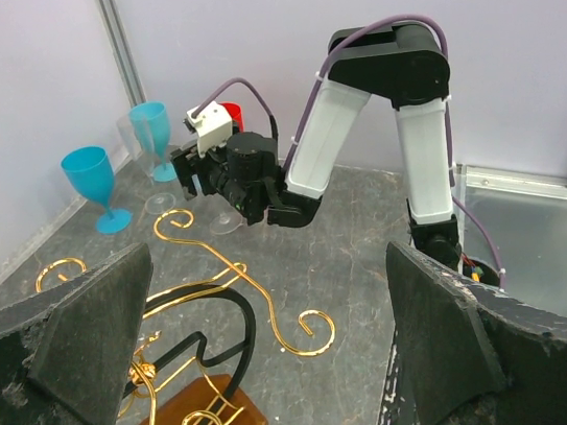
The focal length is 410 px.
Which of point column 516, row 158 or point column 37, row 416 is the shorter distance from the camera? Reply in plain English. From the camera's viewpoint, the closer of point column 516, row 158 and point column 37, row 416 is point column 37, row 416.
Compare the depth of point column 71, row 215 and point column 432, row 325; which is closer to the camera? Reply in plain English. When point column 71, row 215 and point column 432, row 325 are compared by distance to the camera, the closer is point column 432, row 325.
In this picture, how far from the camera is point column 388, row 36? Measure in mm. No need to be exact. Reply in plain English. Point column 388, row 36 appears at a camera distance of 444 millimeters.
Check: point column 493, row 144 nearer than 400 millimeters to camera? (yes/no) no
distance from camera to point column 434, row 372? Measure in mm. No need to be exact. Reply in plain English. Seen from the camera, point column 434, row 372 lies at a depth of 107 millimeters.
